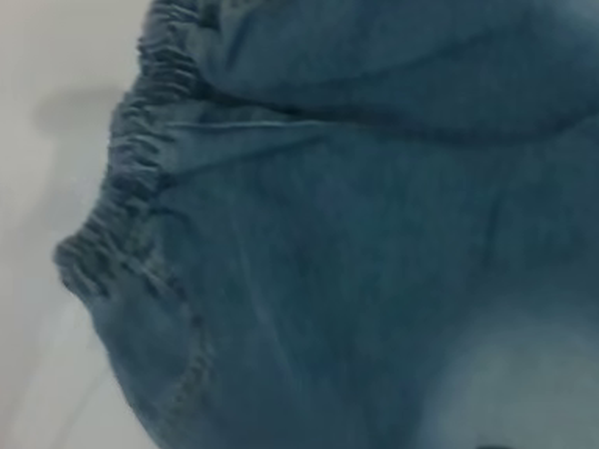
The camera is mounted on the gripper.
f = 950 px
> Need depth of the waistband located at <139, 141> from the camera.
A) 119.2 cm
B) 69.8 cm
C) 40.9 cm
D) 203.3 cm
C)
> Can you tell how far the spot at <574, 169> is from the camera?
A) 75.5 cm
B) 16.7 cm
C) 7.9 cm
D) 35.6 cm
D)
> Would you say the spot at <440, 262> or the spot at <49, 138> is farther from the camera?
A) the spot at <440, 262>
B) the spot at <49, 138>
B)
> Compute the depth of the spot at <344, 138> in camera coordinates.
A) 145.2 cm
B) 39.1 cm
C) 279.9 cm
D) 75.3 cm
B)
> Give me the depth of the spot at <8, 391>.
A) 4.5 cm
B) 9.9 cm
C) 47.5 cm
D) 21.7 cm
C)
